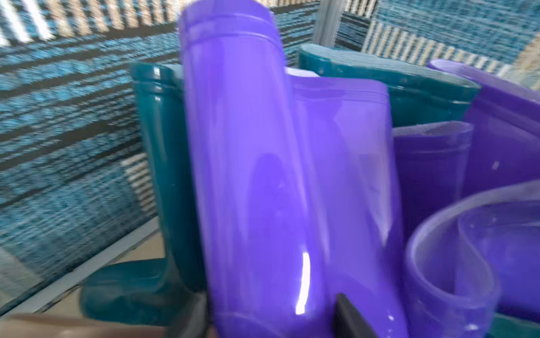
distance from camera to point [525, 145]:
17.7 cm
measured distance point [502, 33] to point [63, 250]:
65.7 cm
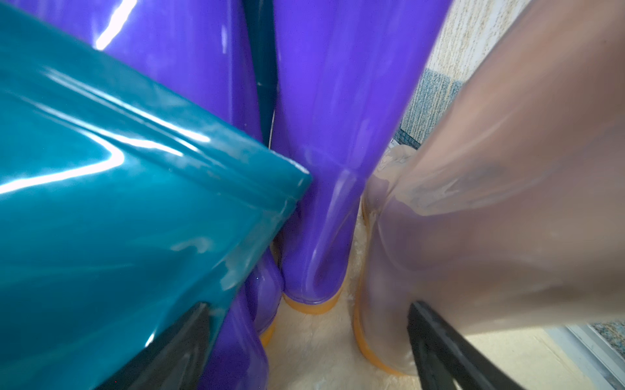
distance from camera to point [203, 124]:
6.6 cm
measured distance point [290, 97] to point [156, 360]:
9.3 cm
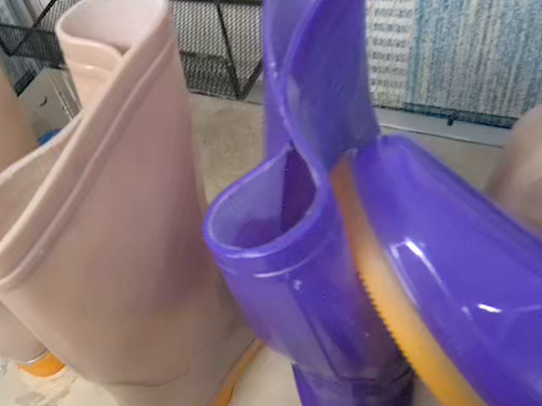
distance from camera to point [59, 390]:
43.5 cm
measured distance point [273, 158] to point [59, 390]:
34.8 cm
